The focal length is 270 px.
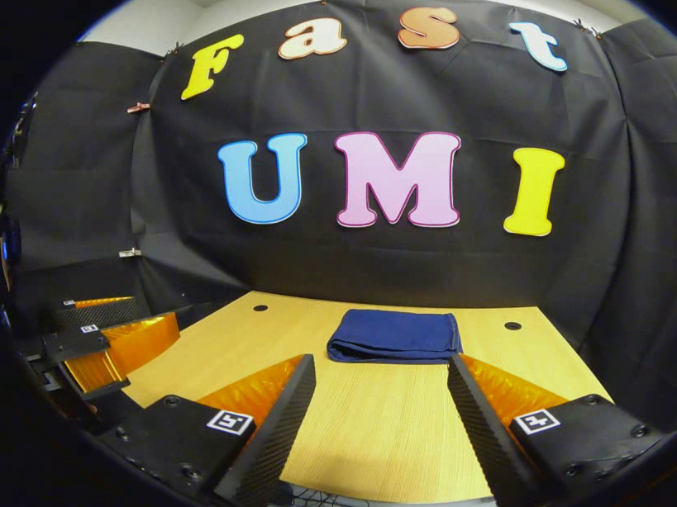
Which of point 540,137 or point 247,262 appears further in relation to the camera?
point 247,262

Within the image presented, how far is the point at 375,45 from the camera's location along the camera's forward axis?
0.50m

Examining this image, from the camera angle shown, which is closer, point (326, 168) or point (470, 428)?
point (470, 428)

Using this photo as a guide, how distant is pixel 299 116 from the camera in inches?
24.69

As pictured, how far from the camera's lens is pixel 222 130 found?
0.66 meters

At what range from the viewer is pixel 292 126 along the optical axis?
2.113 ft

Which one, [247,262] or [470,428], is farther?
[247,262]

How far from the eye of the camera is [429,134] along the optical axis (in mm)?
583

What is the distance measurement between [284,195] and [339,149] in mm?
211

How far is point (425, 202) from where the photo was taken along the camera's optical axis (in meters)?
0.66

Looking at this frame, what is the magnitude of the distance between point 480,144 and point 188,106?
885 mm

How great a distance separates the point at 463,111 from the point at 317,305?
0.80 meters

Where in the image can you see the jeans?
[393,336]

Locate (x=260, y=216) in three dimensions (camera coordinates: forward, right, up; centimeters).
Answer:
(76.8, -23.6, 12.3)

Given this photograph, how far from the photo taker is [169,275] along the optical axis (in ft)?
2.63

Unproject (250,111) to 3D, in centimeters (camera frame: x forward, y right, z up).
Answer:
(62.9, -26.6, 45.6)

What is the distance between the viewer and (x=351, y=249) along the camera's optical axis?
771 mm

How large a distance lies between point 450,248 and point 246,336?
0.64 meters
